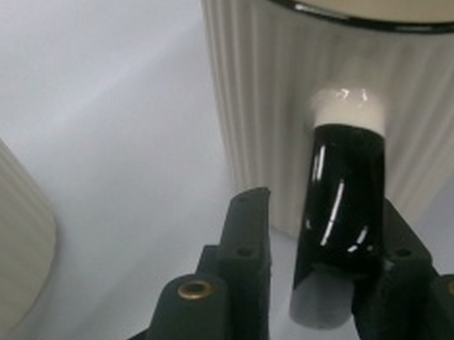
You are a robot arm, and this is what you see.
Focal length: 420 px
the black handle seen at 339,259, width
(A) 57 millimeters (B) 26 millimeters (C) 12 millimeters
C
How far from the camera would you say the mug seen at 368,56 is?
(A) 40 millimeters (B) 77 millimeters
B
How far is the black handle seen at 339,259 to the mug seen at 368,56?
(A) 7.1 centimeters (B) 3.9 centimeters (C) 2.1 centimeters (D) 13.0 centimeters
B
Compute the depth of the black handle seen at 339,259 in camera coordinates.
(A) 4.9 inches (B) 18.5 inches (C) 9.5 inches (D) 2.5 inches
D
